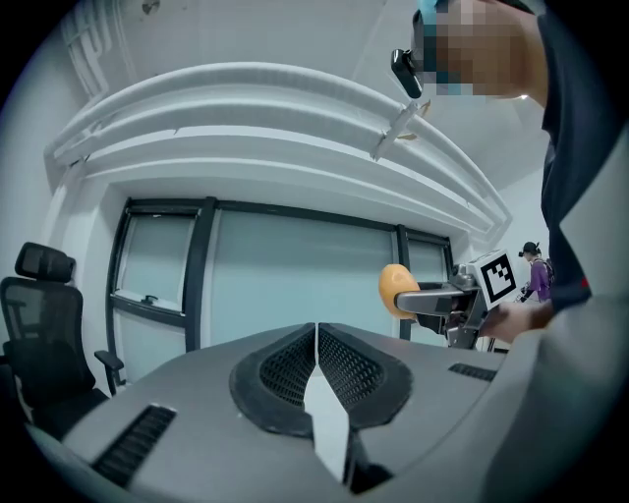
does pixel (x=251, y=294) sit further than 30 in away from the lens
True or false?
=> True
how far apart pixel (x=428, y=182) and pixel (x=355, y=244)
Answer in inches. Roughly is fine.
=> 36
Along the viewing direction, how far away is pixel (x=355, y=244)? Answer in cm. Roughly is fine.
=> 128
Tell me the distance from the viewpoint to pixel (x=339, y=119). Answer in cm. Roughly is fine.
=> 64
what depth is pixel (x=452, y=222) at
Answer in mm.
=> 1275
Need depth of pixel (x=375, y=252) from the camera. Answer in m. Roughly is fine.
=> 1.32
